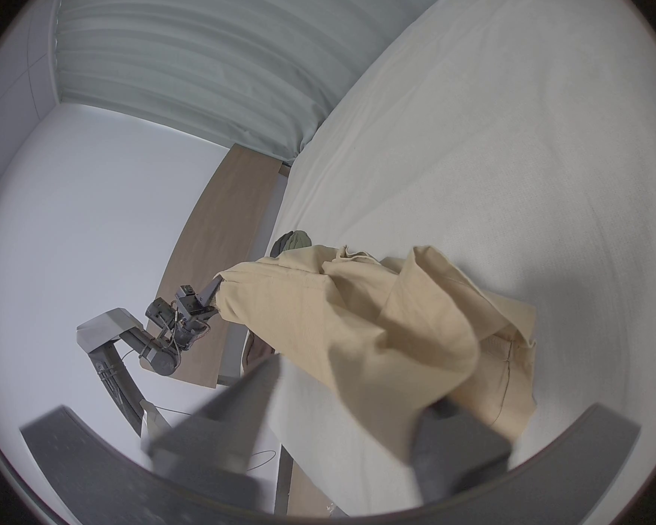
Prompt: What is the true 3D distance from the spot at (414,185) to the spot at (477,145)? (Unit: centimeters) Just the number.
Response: 10.1

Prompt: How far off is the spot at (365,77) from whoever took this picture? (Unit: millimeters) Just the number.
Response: 667

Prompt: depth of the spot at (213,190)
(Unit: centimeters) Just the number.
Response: 103.0

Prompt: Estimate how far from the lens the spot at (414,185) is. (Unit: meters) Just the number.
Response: 0.251

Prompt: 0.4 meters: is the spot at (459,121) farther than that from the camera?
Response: Nope.

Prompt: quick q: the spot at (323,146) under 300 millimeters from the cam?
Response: Nope.

